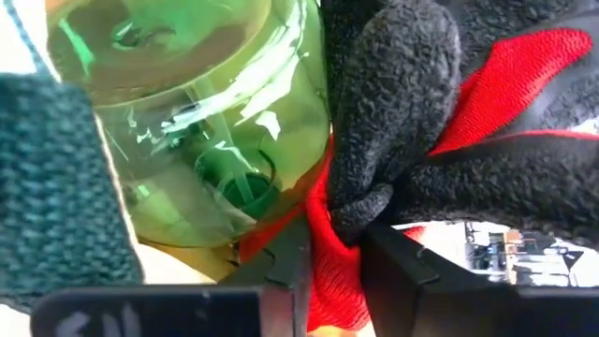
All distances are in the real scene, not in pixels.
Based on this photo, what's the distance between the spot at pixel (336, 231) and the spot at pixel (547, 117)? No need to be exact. Roughly 7 centimeters in a straight line.
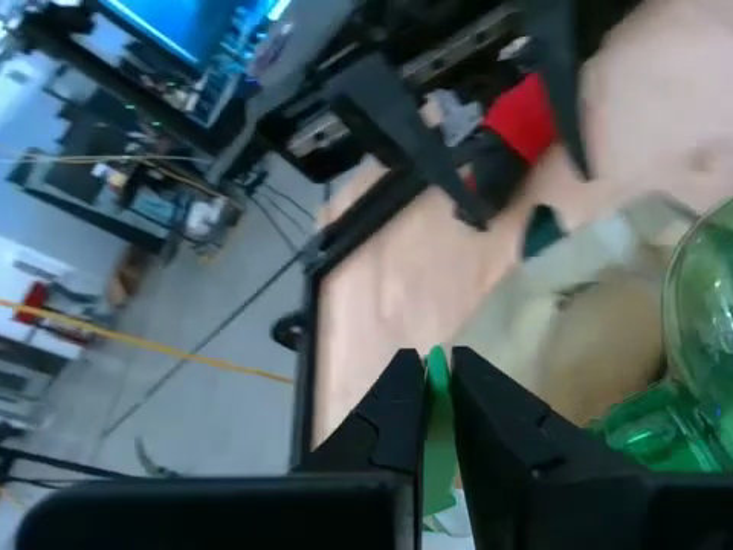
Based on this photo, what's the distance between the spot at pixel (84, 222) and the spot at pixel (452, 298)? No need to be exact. Roughly 564 centimeters in a straight line.
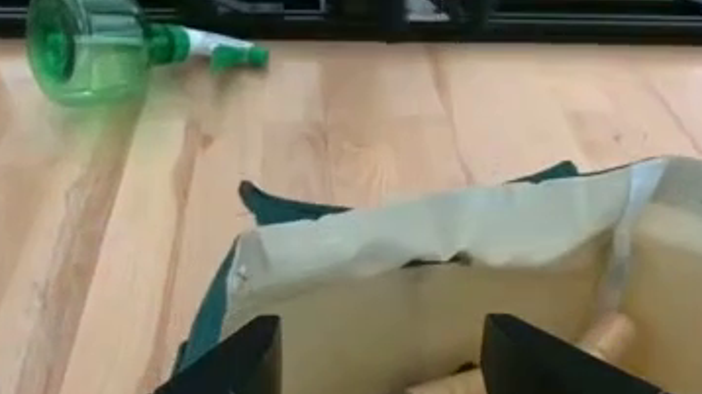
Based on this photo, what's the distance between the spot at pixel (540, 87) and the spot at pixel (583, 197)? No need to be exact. Roughly 33 centimeters in a straight line.
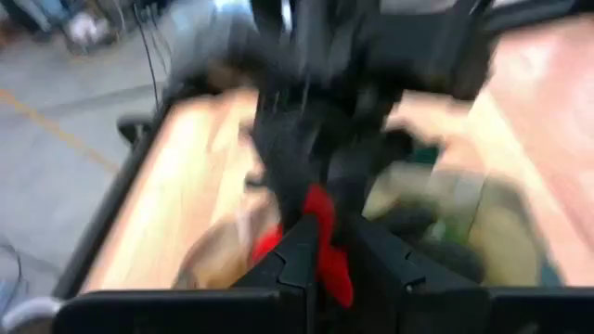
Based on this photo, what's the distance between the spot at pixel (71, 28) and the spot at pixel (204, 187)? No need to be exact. Roughly 474 centimeters in a straight line.
